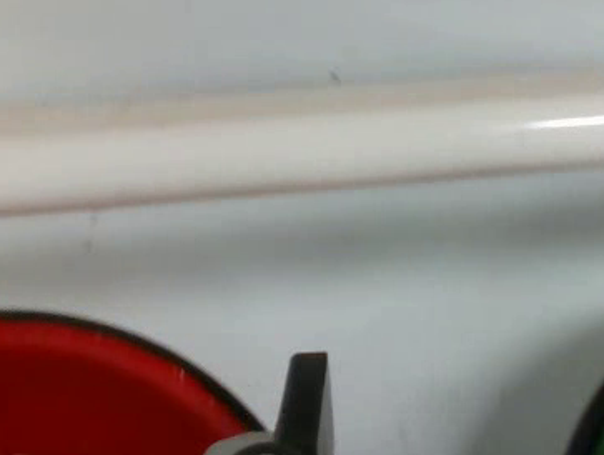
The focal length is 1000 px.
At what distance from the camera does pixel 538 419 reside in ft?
0.848

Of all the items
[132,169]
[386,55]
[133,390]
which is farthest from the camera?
[386,55]

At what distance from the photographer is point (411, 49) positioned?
0.968ft

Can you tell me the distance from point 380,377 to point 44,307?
9.2cm

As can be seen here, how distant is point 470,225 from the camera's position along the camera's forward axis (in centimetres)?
27.7

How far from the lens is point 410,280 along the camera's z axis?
0.272 metres

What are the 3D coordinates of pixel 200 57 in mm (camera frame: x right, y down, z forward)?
(-29, -49, 296)

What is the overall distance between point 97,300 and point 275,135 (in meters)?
0.132

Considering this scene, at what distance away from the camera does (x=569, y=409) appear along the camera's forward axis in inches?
10.21

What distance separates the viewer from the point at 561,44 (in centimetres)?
29.4

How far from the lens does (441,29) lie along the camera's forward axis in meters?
0.297

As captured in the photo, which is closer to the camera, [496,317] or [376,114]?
[376,114]

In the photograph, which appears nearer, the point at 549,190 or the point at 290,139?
the point at 290,139

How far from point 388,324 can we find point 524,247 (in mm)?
44

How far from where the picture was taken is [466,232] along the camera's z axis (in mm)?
276

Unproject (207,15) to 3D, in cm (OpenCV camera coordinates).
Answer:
(-2.8, -6.2, 30.1)

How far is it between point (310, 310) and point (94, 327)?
74 millimetres

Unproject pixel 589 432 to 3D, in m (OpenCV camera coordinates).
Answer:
(0.058, 0.041, 0.197)

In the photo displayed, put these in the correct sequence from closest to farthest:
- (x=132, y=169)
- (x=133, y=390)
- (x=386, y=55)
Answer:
(x=132, y=169) < (x=133, y=390) < (x=386, y=55)

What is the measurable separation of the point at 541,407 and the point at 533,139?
12.2 centimetres

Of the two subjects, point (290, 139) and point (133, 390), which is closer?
point (290, 139)

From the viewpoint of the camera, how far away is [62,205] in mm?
160

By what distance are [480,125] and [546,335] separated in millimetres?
124
